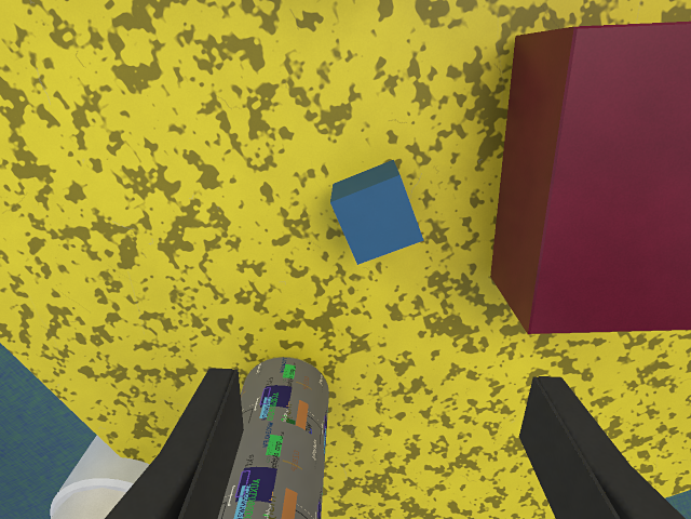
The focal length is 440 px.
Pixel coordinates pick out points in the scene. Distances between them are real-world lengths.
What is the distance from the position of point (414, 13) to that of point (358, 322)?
16.1cm

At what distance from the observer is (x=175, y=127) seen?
0.216 meters

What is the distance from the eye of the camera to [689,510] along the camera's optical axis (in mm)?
1580

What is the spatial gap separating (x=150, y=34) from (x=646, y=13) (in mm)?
220

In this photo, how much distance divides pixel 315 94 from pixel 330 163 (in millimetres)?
33

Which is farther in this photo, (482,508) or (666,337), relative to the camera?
(482,508)

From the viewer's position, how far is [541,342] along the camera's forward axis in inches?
10.42

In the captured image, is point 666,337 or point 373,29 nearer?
point 373,29

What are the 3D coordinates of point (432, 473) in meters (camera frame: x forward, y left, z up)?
(0.310, -0.061, -0.149)

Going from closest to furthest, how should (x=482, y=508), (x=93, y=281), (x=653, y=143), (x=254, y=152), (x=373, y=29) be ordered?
(x=653, y=143) < (x=373, y=29) < (x=254, y=152) < (x=93, y=281) < (x=482, y=508)

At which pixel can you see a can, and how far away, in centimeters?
(280,443), 20.6 centimeters

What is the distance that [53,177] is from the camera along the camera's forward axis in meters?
0.227

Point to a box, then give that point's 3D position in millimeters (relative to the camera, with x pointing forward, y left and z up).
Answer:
[597,181], at (166, -94, 29)

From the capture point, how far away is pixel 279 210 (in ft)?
0.764

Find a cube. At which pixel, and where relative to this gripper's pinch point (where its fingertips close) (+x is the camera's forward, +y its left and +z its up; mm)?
[375, 212], offset (88, -4, 57)

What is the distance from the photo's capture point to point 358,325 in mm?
261

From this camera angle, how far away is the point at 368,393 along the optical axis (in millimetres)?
282

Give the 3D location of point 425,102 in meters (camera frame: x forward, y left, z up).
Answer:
(0.210, -0.038, 0.074)

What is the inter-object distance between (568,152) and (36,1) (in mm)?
232

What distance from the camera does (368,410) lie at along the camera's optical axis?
287mm
